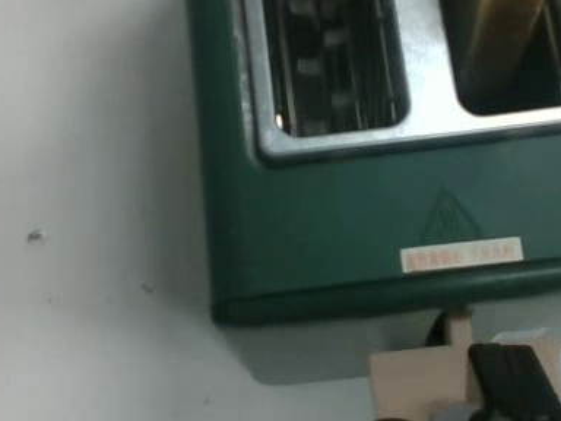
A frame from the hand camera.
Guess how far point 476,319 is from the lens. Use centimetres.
Roughly 25.2 centimetres.
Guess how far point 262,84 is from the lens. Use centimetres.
Roughly 24.6 centimetres.
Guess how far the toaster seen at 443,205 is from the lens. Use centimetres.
Roughly 23.6 centimetres.
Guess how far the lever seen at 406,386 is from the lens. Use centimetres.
Roughly 23.6 centimetres.
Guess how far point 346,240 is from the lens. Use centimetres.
Roughly 23.5 centimetres.
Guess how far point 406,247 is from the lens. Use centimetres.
Roughly 23.3 centimetres.
